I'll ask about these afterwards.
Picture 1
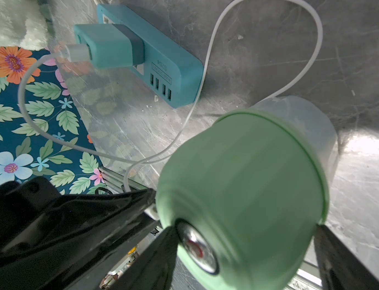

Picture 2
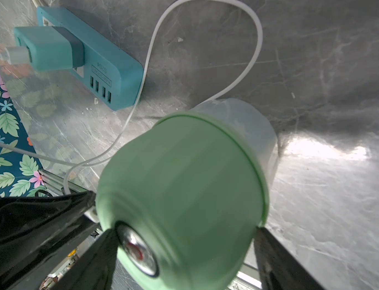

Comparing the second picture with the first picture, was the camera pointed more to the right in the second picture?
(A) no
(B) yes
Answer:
(B)
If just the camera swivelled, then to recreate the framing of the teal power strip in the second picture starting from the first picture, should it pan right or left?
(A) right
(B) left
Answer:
(A)
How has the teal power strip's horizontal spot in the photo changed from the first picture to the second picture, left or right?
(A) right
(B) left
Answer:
(B)
